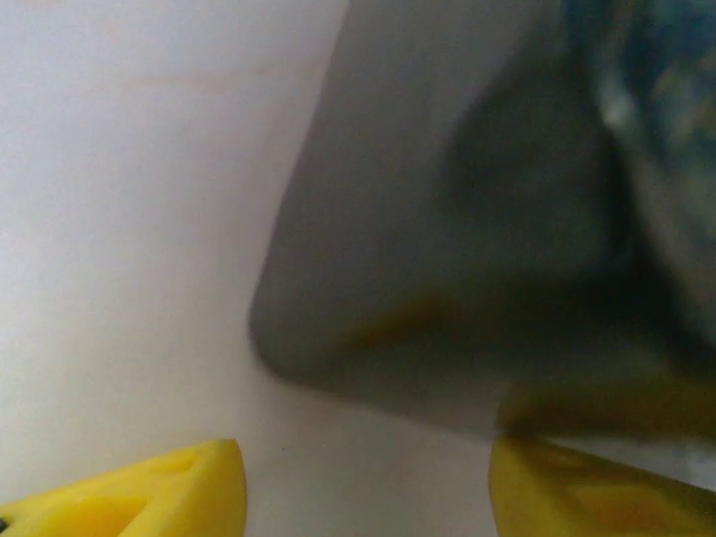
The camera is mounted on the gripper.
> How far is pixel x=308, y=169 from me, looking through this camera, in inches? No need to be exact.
About 4 inches
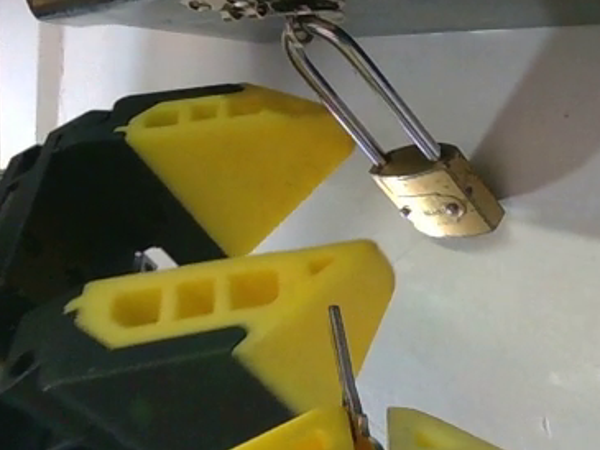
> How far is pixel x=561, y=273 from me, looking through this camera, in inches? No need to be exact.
About 6 inches
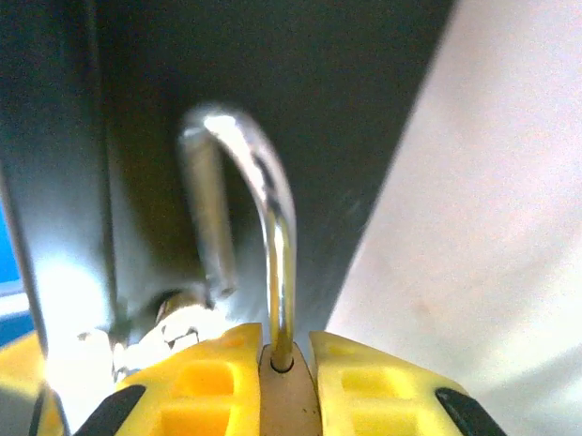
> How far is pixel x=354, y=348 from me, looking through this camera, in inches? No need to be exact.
About 3 inches
